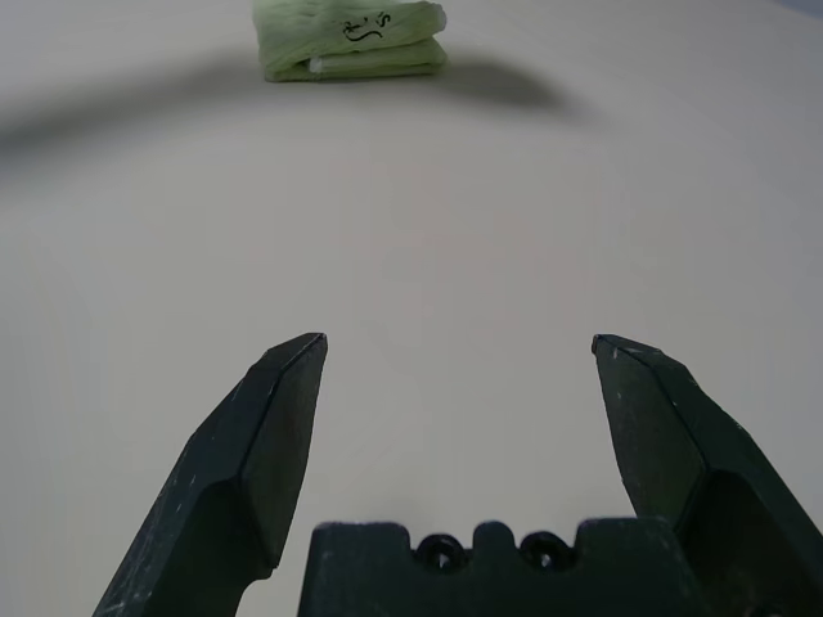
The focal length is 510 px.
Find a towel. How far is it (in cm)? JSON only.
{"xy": [313, 39], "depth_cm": 44.4}
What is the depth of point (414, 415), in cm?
22.6
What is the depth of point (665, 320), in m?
0.30
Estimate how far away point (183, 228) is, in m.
0.29
